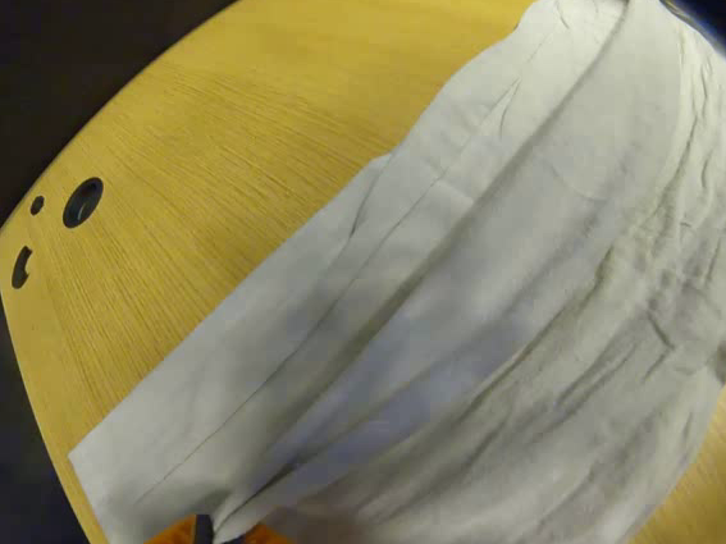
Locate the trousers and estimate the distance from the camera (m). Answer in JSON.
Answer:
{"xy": [494, 292], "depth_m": 0.156}

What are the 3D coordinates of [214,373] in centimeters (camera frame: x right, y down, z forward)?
(-6.8, 5.4, 17.6)

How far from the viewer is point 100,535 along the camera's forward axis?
14.4 centimetres

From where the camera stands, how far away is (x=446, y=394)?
14.3 centimetres

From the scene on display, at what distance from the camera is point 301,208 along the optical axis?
0.693 ft

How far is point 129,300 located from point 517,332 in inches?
8.36

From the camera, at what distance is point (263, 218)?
21.6 centimetres

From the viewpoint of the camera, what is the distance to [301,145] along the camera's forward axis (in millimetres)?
232

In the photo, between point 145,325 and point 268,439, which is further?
point 145,325

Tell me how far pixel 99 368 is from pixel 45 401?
0.217 feet

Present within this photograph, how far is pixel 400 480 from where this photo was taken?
0.133 meters

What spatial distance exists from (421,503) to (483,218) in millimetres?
130

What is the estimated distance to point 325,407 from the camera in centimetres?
14.7

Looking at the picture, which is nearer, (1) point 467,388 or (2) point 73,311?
(1) point 467,388

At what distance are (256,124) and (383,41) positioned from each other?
123 millimetres

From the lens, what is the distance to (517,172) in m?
0.179

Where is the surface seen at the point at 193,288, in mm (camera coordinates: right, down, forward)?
(-91, 9, 207)
